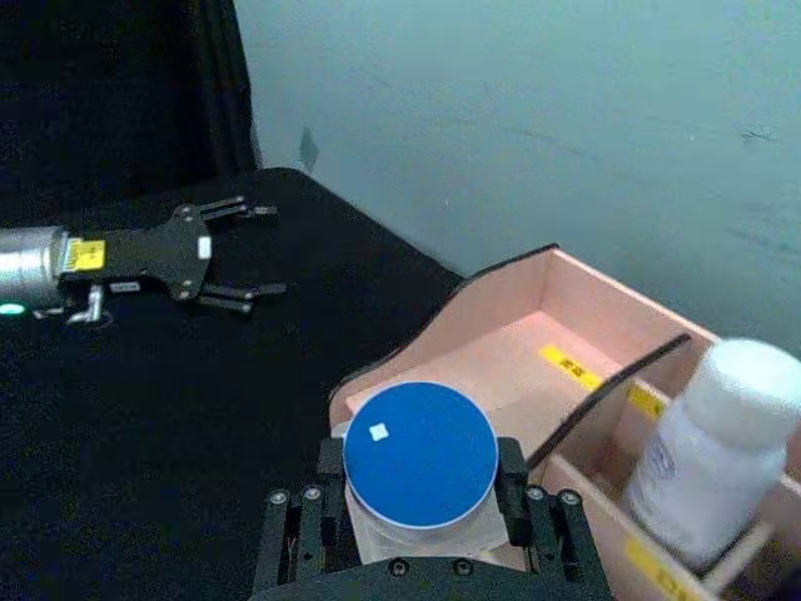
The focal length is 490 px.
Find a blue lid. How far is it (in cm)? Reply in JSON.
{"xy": [421, 445], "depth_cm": 15.0}
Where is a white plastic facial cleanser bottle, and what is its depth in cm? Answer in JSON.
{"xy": [714, 457], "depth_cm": 18.2}
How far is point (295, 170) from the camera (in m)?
0.851
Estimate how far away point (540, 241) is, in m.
0.467
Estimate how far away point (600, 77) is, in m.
0.360
